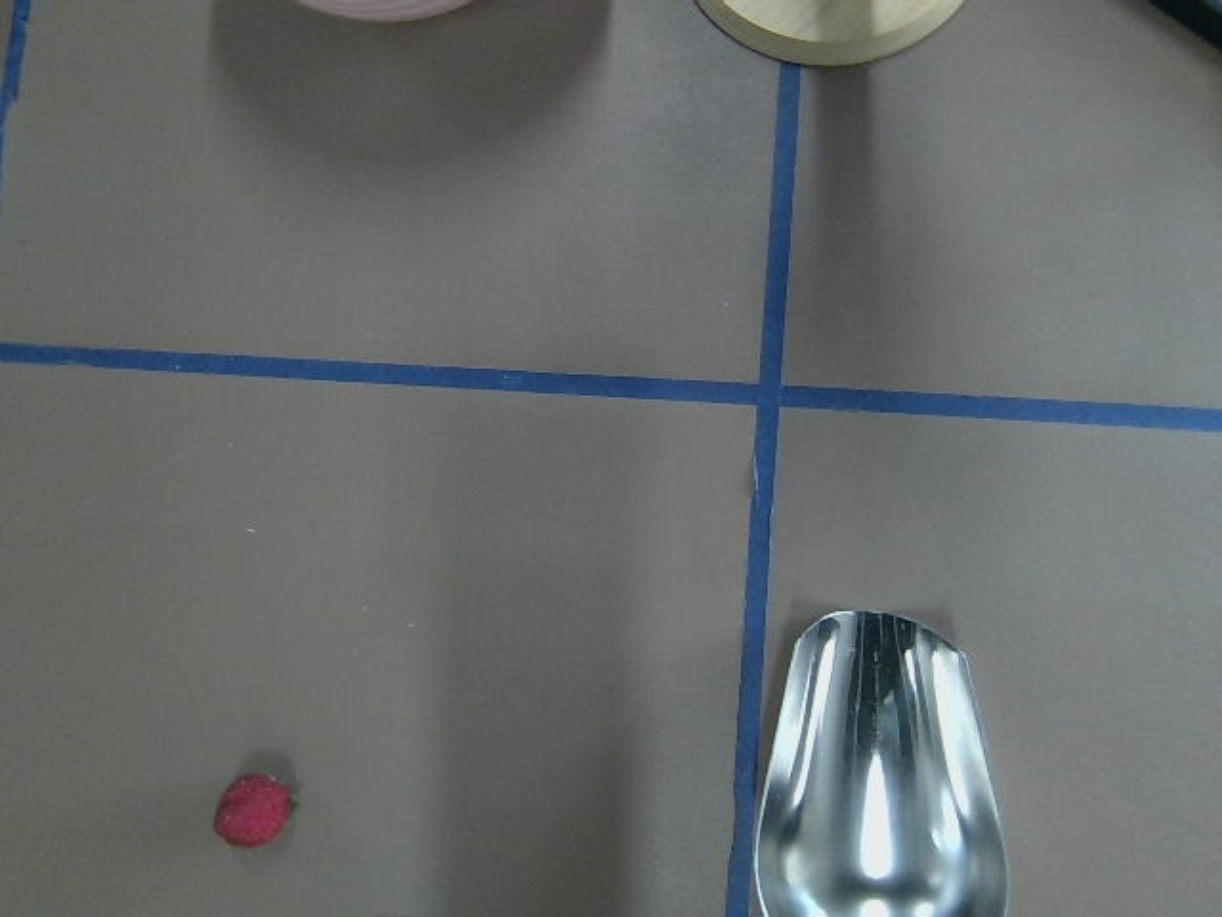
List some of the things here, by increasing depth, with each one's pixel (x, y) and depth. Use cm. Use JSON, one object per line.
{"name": "shiny metal scoop", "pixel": [879, 801], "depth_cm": 36.3}
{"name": "red strawberry", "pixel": [252, 810], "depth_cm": 38.4}

